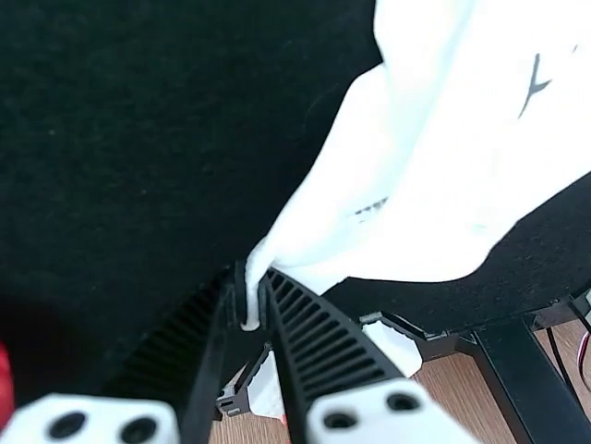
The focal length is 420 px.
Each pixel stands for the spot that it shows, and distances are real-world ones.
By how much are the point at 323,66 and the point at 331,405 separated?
0.084 m

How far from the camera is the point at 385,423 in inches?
2.88

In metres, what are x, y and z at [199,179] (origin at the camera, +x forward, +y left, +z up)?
(0.133, 0.030, 0.013)

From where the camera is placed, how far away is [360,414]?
0.075 metres

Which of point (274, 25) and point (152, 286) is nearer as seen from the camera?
point (274, 25)

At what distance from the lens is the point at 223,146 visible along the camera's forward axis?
12.6cm

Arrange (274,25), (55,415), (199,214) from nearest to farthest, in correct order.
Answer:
(55,415), (274,25), (199,214)

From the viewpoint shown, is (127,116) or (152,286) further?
(152,286)

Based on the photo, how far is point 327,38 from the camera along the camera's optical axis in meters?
0.108

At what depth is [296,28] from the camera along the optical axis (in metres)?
0.104

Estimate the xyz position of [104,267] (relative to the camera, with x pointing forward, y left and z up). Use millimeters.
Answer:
(154, 70, -17)

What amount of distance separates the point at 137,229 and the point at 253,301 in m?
0.049

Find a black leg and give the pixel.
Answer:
(517, 370)

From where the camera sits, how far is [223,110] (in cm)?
11.6

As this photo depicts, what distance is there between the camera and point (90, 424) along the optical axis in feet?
0.231

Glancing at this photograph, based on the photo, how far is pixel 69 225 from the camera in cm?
13.5

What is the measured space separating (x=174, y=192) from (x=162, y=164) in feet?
0.041
